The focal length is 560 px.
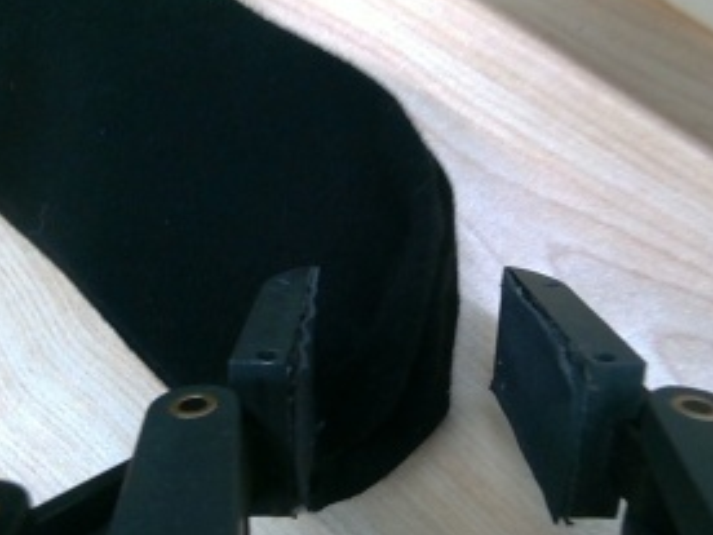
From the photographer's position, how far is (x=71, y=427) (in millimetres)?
134

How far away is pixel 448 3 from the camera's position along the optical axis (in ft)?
0.476

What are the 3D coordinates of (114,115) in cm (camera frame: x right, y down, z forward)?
(-6.0, -3.8, 14.0)

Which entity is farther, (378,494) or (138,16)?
(138,16)

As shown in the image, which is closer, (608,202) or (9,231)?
(608,202)

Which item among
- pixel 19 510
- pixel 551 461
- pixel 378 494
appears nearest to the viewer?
pixel 19 510

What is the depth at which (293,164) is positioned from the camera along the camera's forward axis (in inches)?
4.89

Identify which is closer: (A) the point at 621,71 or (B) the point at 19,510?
(B) the point at 19,510

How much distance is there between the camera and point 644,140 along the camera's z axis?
130mm

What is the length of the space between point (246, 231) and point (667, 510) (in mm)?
91

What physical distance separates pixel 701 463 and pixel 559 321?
2.6 centimetres

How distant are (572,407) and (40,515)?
65 mm

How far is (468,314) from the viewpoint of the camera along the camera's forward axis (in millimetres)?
127

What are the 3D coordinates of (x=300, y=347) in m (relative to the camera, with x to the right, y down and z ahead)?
(-0.008, 0.011, 0.080)

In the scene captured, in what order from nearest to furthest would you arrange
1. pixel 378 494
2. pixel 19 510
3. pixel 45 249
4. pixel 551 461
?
pixel 19 510 < pixel 551 461 < pixel 378 494 < pixel 45 249

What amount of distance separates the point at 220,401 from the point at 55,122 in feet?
0.361

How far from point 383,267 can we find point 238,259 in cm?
3.1

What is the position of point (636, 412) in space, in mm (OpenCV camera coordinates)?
(36, 18, 71)

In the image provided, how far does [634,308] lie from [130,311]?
117 mm

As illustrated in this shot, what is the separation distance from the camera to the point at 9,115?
0.148 metres

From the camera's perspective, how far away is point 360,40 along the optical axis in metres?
0.147

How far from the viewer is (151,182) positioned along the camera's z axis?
0.131 meters

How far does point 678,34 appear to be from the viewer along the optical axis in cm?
13.4
